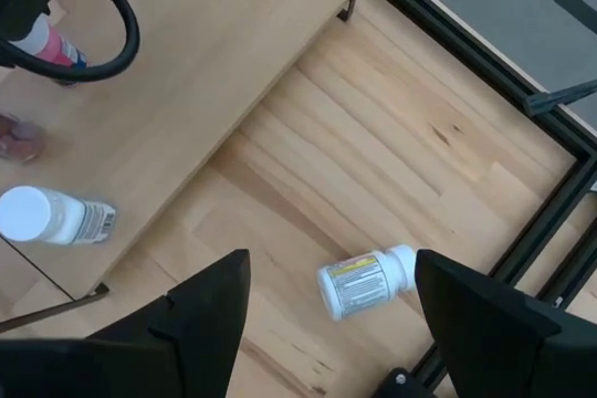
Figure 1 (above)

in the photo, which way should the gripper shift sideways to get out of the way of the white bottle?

right

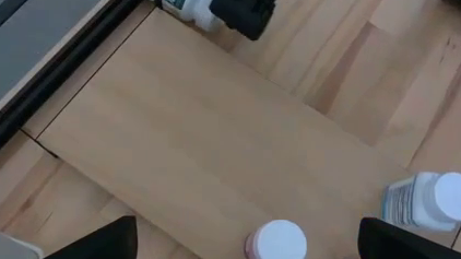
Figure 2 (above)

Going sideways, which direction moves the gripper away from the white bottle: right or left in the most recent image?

left

